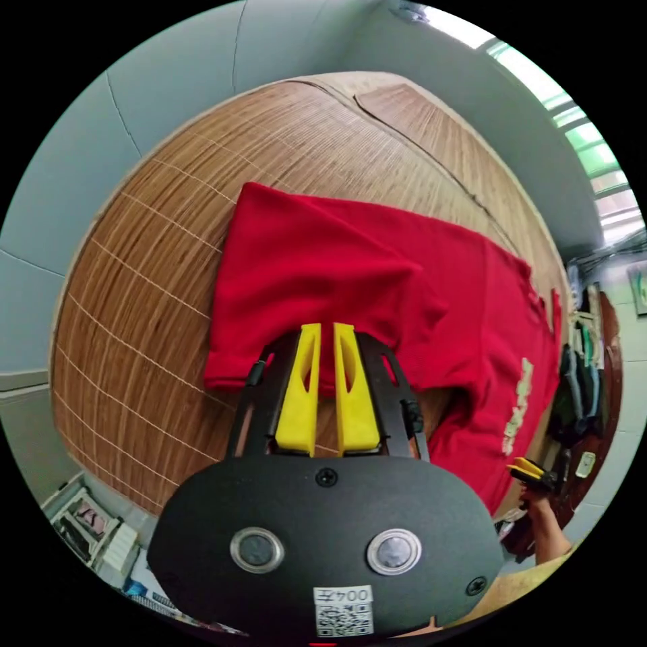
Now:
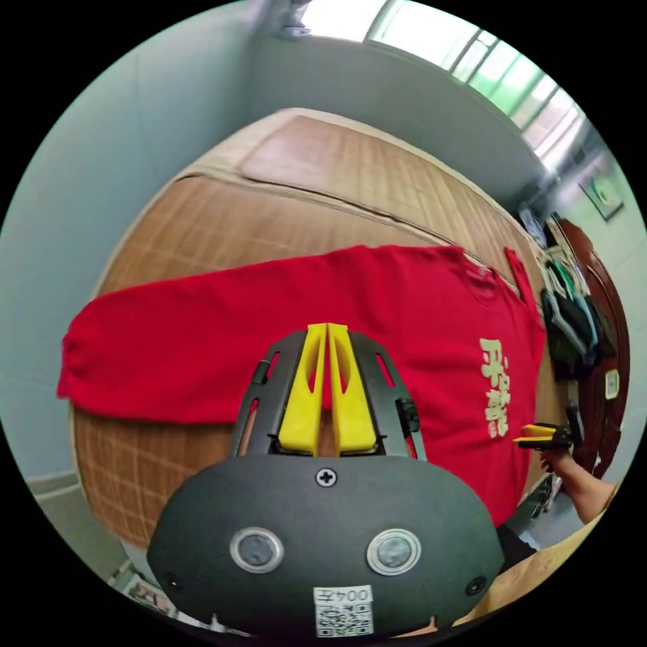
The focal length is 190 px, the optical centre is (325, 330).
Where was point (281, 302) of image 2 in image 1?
[391, 234]
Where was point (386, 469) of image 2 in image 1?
on the gripper
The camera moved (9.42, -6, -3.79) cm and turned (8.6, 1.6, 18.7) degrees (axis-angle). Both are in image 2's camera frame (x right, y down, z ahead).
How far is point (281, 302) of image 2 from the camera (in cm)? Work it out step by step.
In image 1: (391, 234)
Lens distortion: too large to triangulate
Estimated depth: about 24.7 cm
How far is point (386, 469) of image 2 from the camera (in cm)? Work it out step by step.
In image 1: it moves with the camera, so can't triangulate
Estimated depth: about 4.7 cm
